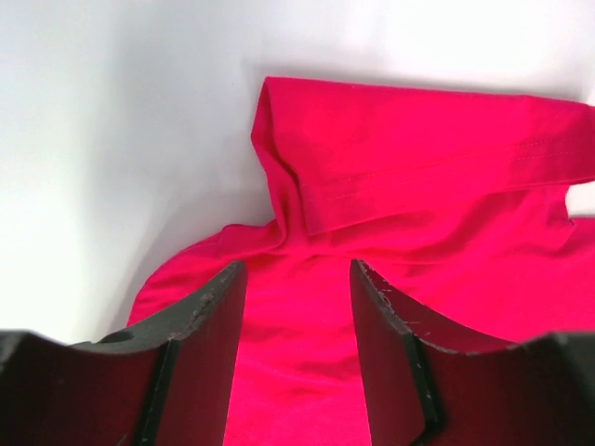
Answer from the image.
Input: What distance separates the red cloth at (418, 167) from the camera? No need to be exact. Tell me briefly.
Output: 7 inches from the camera.
Input: What distance separates the point at (364, 106) from the camera? No need to be exact. Tell me briefly.
Output: That's 7 inches.
Input: How far is the point at (212, 410) from where the picture was taken? No need to be exact. Tell me briefly.
Output: Approximately 4 inches.
Input: Distance from camera to the point at (339, 61): does it exceed 3 inches?
Output: yes
Input: The point at (323, 418) and the point at (60, 286): which is further from the camera? Tell me briefly.
Output: I'd go with the point at (323, 418).
Input: What's the depth of the point at (240, 231) in this frame? No need to be exact. Tell me briefly.
Output: 7 inches.
